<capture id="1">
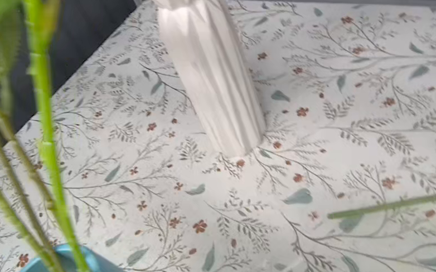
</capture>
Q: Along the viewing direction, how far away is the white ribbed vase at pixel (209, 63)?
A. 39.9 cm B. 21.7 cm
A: A
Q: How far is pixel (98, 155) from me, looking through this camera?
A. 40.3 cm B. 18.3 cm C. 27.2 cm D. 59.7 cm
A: D
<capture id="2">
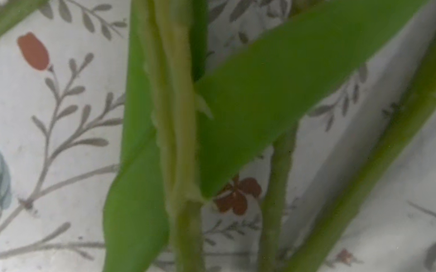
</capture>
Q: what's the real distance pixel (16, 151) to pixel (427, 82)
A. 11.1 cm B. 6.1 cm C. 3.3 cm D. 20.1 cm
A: A
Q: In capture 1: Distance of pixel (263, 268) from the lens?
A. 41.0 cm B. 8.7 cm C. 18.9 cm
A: A
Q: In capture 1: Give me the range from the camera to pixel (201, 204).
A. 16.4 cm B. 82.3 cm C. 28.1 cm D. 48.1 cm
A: D
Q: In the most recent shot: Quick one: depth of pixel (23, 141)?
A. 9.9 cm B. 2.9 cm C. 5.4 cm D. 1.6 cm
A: A
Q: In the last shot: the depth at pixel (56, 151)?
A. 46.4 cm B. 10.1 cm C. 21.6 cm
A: B
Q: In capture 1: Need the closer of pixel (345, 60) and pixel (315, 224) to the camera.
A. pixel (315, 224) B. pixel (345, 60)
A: A
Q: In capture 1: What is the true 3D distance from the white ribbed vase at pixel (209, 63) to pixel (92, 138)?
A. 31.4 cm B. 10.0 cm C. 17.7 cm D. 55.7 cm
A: A
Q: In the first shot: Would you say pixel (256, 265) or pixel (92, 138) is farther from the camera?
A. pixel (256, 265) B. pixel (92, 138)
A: B
